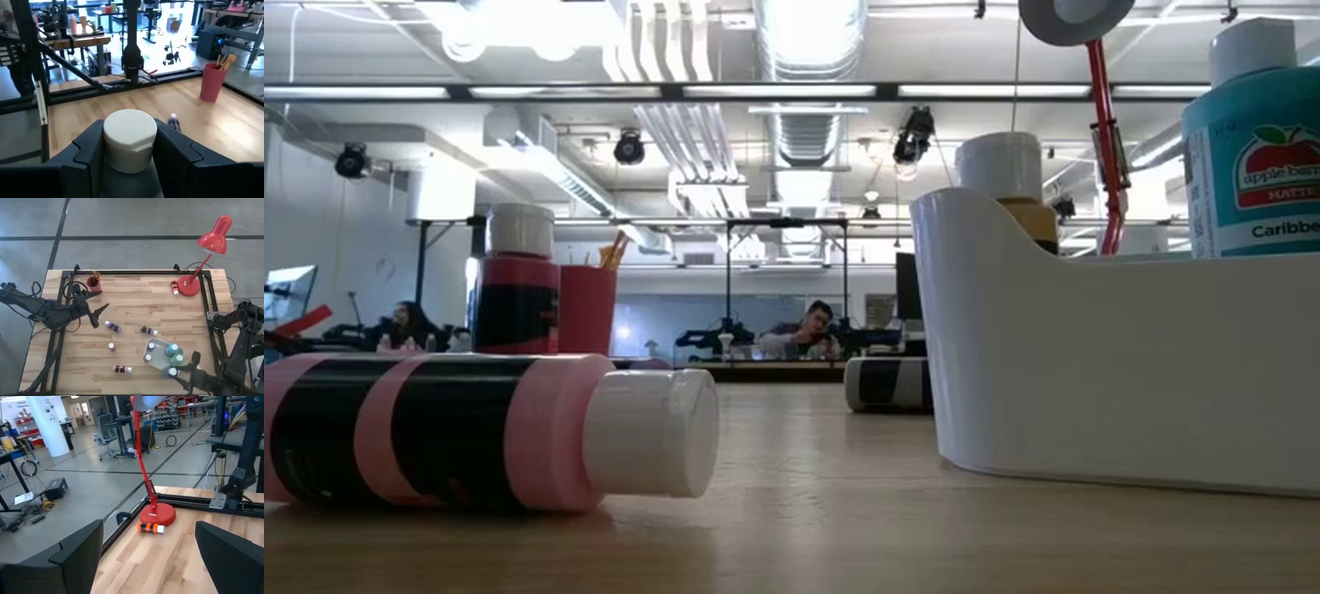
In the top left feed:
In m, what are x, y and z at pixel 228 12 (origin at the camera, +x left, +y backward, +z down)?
(-1.699, -3.343, -1.549)

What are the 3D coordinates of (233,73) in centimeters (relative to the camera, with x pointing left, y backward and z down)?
(-163.1, -307.6, -40.9)

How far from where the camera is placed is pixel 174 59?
9.165ft

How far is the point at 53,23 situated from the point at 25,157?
117.7cm

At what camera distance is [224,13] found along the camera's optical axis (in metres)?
3.394

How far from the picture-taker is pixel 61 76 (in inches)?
105.96

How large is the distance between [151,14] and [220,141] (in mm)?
4720

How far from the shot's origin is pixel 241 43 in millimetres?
3478

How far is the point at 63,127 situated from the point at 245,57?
386.2 cm

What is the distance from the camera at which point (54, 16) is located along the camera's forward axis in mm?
1478

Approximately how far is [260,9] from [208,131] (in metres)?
3.414

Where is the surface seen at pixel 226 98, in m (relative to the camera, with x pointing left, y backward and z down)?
(-0.358, -0.727, -0.001)

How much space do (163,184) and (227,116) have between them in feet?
2.033

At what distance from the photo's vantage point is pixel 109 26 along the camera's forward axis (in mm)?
4284

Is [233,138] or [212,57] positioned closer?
[233,138]

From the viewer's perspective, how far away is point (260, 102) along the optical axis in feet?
2.266

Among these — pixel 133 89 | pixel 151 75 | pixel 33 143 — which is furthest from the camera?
pixel 33 143

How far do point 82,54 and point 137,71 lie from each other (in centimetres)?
225.3

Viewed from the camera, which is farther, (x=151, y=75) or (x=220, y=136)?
(x=151, y=75)

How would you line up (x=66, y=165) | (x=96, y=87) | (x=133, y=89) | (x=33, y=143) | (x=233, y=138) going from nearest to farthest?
(x=66, y=165), (x=233, y=138), (x=96, y=87), (x=133, y=89), (x=33, y=143)

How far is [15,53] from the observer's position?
4.790ft

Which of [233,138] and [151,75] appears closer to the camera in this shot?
[233,138]

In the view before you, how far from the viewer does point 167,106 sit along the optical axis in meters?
0.672
